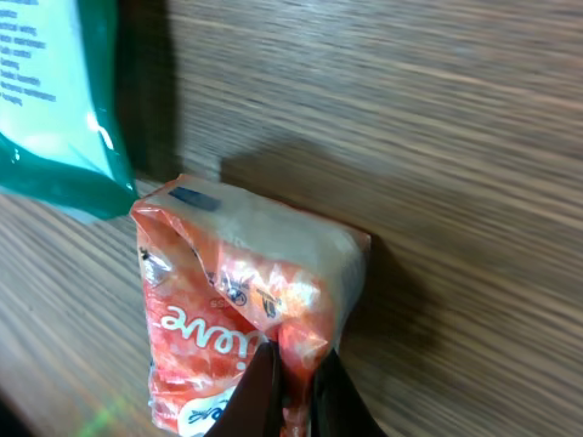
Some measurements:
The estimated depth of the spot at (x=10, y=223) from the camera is 197 millimeters.
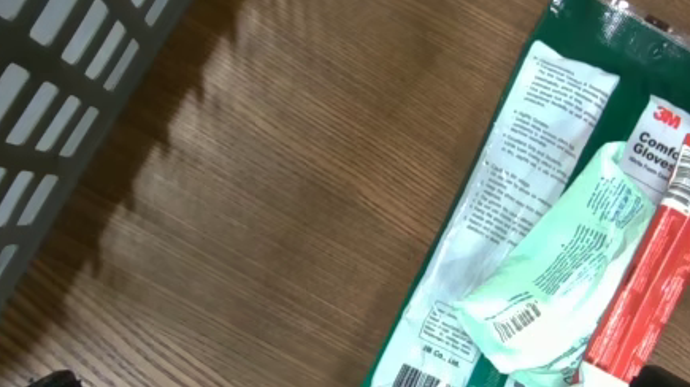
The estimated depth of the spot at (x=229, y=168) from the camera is 291 millimeters.
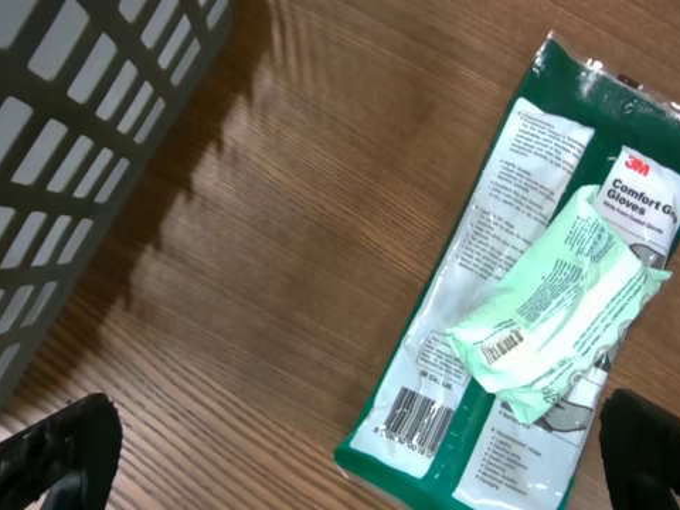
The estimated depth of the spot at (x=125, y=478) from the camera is 285 millimeters.
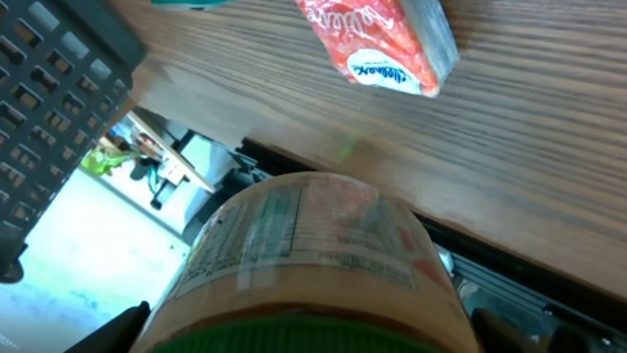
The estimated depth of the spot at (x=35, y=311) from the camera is 2527 millimeters.
